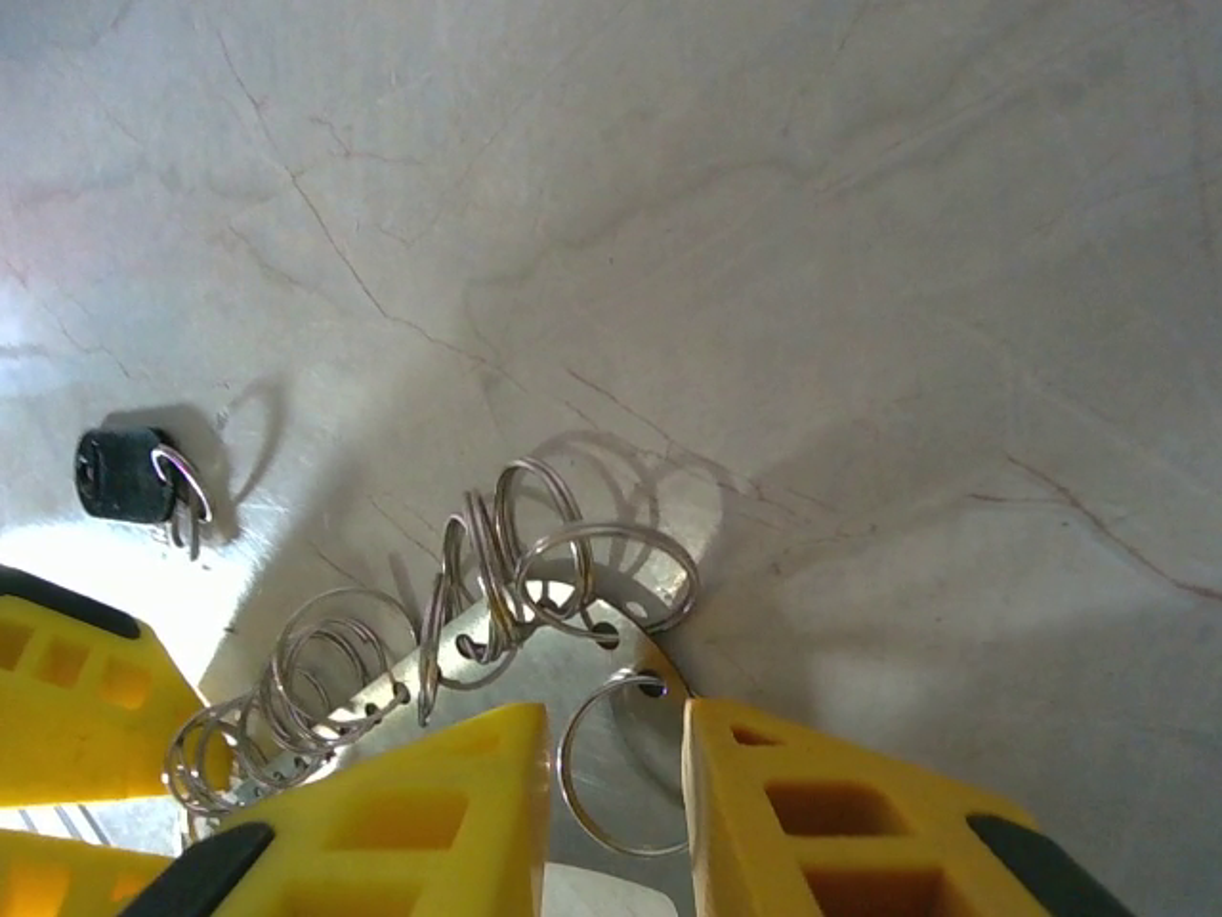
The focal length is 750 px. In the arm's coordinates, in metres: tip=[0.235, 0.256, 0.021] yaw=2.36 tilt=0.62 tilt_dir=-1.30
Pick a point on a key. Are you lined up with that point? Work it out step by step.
Key: at (126, 474)
Where the gripper would land if lowered straight down: (658, 705)
Gap right in the picture ≈ -0.135 m
Gap up in the picture ≈ 0.021 m
Picture right, in the arm's axes = (cos(yaw), sin(yaw)) = (cos(2.36), sin(2.36)) = (-0.710, 0.704)
Picture up, in the arm's axes = (-sin(yaw), cos(yaw)) = (-0.704, -0.710)
Move = gap right × picture right + gap up × picture up = -0.135 × (-0.710, 0.704) + 0.021 × (-0.704, -0.710) = (0.081, -0.110) m
Goal = tip + move = (0.235, 0.256) + (0.081, -0.110) = (0.316, 0.146) m
Length of the move = √(0.081² + (-0.110)²) = 0.137 m
Lined up (within 0.02 m)? 0.137 ≥ 0.02, so no
